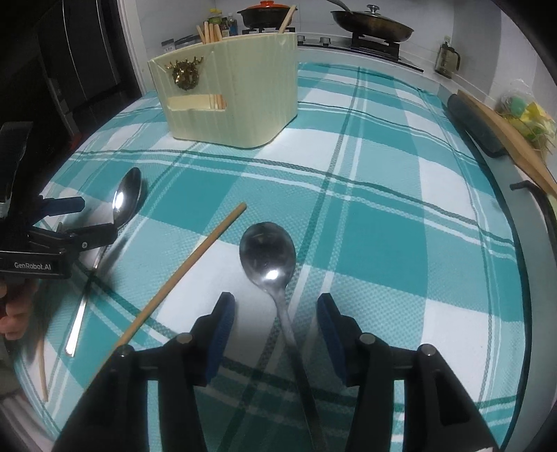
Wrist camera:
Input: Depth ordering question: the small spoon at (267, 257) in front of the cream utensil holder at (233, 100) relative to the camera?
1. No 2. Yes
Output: 2. Yes
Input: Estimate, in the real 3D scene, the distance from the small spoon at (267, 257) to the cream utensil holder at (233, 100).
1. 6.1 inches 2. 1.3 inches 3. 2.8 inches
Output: 1. 6.1 inches
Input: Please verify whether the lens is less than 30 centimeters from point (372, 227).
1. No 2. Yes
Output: 2. Yes
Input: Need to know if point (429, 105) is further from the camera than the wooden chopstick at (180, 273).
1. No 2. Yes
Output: 2. Yes
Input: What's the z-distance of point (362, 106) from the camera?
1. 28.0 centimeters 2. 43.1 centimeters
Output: 1. 28.0 centimeters
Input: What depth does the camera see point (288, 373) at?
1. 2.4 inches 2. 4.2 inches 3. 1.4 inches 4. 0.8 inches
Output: 2. 4.2 inches
